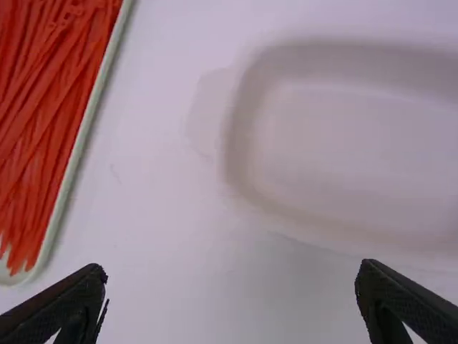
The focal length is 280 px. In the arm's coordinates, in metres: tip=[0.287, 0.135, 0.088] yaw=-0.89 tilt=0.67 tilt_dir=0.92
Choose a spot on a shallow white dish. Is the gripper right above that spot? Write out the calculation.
Shallow white dish: at (343, 158)
Where the gripper would land: (263, 252)
Offset right in the image: about 0.063 m
Offset up in the image: about 0.068 m
Image right, in the arm's axes = (cos(yaw), sin(yaw)) = (cos(-0.89), sin(-0.89)) = (0.629, -0.777)
Image up, in the arm's axes = (-sin(yaw), cos(yaw)) = (0.777, 0.629)
Move = offset right * image right + offset up * image up = 0.063 * (0.629, -0.777) + 0.068 * (0.777, 0.629) = (0.092, -0.006) m
Goal = tip + move = (0.287, 0.135) + (0.092, -0.006) = (0.379, 0.129) m
Distance to move = sqrt(0.092^2 + (-0.006)^2) = 0.092 m
Lined up (within 0.02 m)? 0.092 >= 0.02, so no
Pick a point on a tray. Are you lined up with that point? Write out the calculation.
Tray: at (79, 154)
Where the gripper would land: (263, 252)
Offset right in the image: about -0.162 m
Offset up in the image: about 0.085 m
Image right, in the arm's axes = (cos(yaw), sin(yaw)) = (cos(-0.89), sin(-0.89)) = (0.629, -0.777)
Image up, in the arm's axes = (-sin(yaw), cos(yaw)) = (0.777, 0.629)
Move = offset right * image right + offset up * image up = -0.162 * (0.629, -0.777) + 0.085 * (0.777, 0.629) = (-0.036, 0.179) m
Goal = tip + move = (0.287, 0.135) + (-0.036, 0.179) = (0.251, 0.314) m
Distance to move = sqrt((-0.036)^2 + 0.179^2) = 0.183 m
Lined up (within 0.02 m)? 0.183 >= 0.02, so no
